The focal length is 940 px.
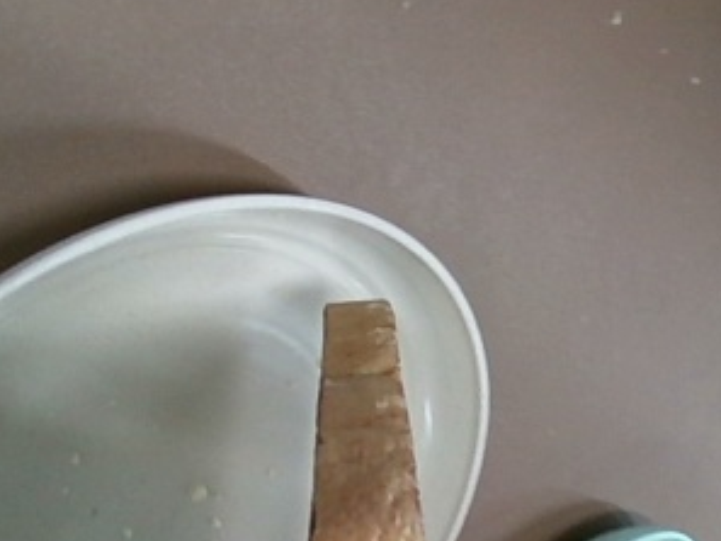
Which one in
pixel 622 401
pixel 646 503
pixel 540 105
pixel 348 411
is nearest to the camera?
pixel 348 411

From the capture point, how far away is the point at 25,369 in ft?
0.677

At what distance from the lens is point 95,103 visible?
0.207 meters

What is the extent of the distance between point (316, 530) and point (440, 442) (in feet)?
0.541

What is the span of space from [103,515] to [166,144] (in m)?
0.095

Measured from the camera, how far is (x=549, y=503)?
39.8 centimetres

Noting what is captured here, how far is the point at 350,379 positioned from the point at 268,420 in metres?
0.090

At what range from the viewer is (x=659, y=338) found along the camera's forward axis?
399 mm

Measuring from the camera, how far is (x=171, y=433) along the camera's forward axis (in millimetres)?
245

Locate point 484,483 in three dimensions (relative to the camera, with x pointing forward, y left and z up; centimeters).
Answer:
(35.9, -4.8, -8.3)

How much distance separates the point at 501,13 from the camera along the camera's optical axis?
0.882 feet

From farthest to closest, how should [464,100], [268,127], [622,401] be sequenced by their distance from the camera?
[622,401] > [464,100] > [268,127]

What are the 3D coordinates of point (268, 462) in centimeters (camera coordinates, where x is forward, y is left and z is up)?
(27.0, 2.6, -5.5)

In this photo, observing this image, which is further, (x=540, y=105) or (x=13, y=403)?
(x=540, y=105)

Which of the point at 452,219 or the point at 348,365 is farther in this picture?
the point at 452,219

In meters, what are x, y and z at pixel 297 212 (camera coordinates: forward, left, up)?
(0.225, 0.014, 0.013)

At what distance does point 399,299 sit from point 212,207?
0.263ft

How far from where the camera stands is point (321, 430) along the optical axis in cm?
16.4

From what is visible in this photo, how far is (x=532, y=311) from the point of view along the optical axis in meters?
0.334

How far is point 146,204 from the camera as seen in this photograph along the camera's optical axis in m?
0.223

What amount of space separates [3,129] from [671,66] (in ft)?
0.746

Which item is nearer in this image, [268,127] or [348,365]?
[348,365]

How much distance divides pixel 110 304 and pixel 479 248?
0.428 feet
